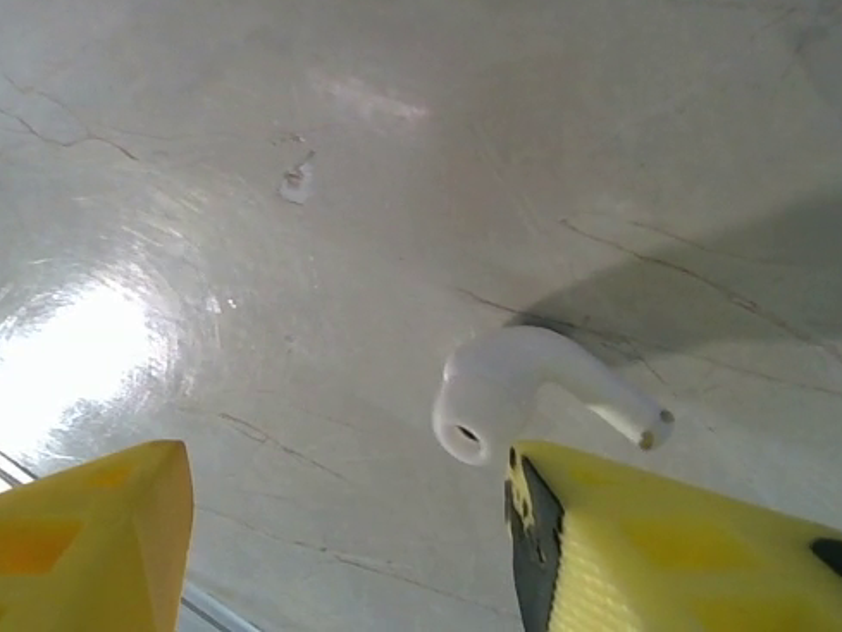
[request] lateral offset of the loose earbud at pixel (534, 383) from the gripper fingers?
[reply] right by 2.8 cm
